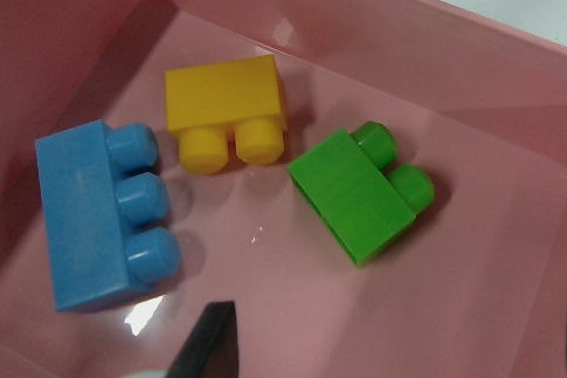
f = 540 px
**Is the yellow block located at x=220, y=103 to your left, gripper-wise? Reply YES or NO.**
YES

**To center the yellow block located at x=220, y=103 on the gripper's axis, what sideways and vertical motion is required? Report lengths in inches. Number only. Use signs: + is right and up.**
-3.6, 1.9

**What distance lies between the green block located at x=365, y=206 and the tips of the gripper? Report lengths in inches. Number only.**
4.8

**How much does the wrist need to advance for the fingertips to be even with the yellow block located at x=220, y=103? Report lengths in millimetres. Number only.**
152

